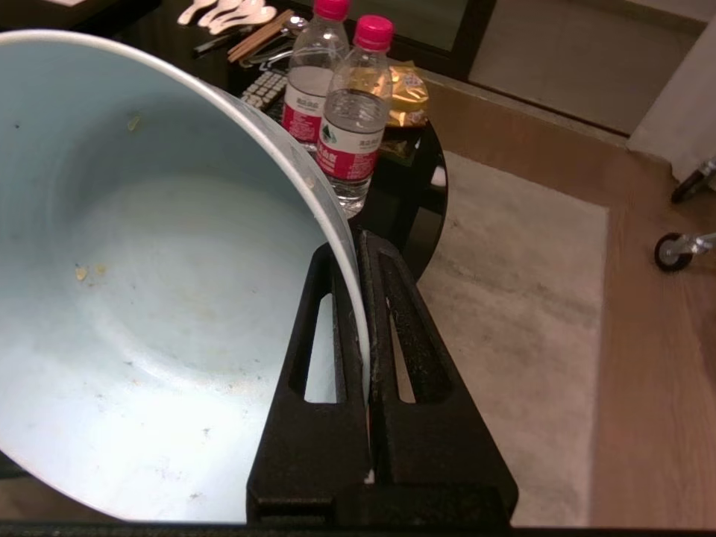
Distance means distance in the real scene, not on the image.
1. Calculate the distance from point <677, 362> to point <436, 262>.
Around 55.9 centimetres.
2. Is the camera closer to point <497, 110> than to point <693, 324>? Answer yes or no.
No.
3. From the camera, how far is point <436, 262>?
Around 116.5 centimetres.
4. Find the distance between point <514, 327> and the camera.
Around 107.3 centimetres.
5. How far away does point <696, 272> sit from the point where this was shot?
Around 133.9 centimetres.
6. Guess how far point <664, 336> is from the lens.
Around 115.1 centimetres.
